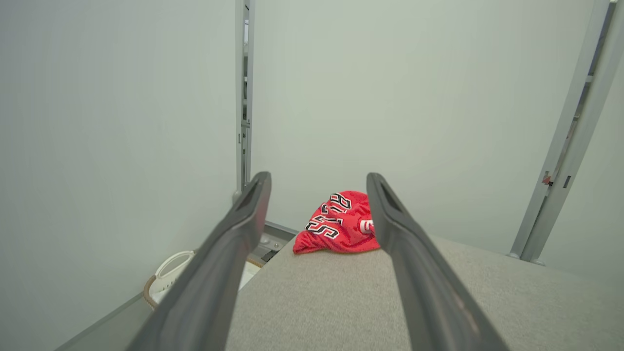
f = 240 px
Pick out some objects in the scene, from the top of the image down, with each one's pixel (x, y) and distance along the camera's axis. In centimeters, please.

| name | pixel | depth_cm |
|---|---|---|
| red jersey | [343, 223] | 43.8 |
| white laundry basket | [169, 271] | 65.7 |

